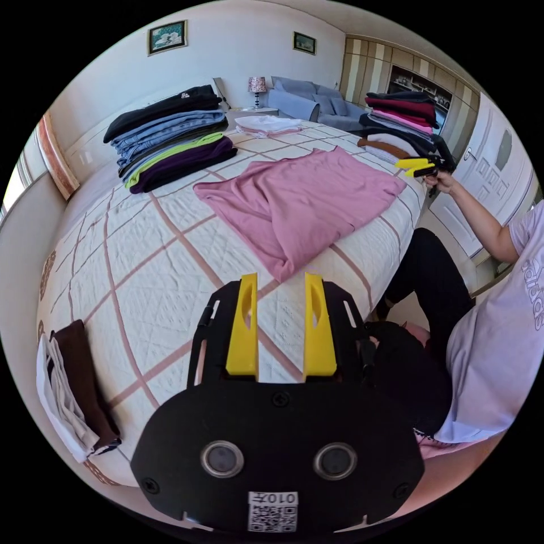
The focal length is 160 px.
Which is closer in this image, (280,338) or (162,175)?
(280,338)

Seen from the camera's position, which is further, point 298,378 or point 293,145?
point 293,145

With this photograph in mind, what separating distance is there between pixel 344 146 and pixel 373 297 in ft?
2.360

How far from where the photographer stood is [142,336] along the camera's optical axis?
18.5cm

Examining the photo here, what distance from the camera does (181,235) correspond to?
27.4cm

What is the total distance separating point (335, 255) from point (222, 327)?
0.755 feet

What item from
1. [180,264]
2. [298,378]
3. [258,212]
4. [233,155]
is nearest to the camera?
[298,378]

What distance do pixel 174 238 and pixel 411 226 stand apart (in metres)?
0.653

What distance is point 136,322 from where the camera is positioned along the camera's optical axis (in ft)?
0.639

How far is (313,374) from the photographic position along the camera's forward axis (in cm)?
6.0

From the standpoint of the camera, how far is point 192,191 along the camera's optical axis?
34.6 cm

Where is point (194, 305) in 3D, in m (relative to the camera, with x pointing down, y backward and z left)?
(0.040, -0.210, 0.114)

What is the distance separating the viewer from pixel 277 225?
0.847 feet

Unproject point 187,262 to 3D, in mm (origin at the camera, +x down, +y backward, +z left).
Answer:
(-26, -244, 144)

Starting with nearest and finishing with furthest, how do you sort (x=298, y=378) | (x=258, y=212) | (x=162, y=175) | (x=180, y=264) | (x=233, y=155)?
(x=298, y=378)
(x=180, y=264)
(x=258, y=212)
(x=162, y=175)
(x=233, y=155)

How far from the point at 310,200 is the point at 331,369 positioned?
0.334 meters

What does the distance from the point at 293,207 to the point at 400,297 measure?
64.4 centimetres

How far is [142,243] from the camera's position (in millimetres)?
270

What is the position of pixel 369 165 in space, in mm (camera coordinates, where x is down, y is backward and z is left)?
(-434, -460, -370)

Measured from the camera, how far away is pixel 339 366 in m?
0.061

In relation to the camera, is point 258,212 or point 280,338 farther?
point 258,212

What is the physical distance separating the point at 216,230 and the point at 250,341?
253 millimetres

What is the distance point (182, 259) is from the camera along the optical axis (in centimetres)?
24.7
